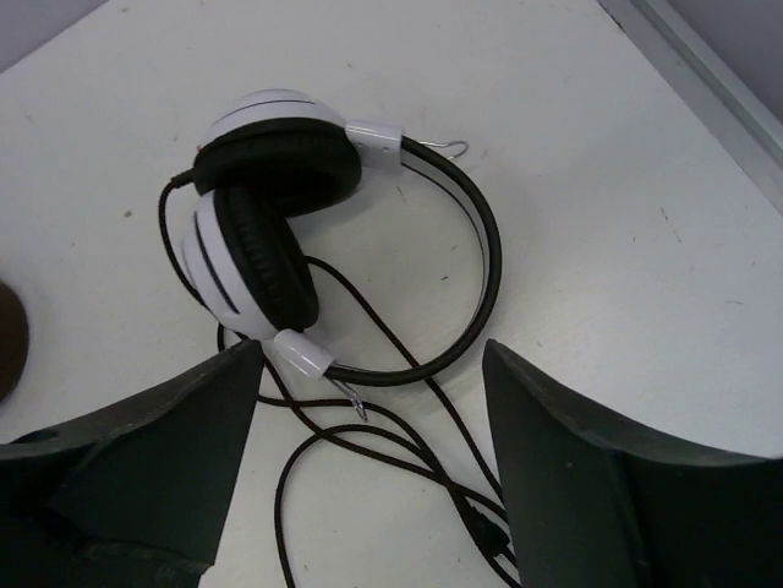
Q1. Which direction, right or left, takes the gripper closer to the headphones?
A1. left

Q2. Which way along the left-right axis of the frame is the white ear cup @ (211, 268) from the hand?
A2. left

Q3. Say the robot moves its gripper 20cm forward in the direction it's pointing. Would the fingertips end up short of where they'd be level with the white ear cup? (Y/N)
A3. N

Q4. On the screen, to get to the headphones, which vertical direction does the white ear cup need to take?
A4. up

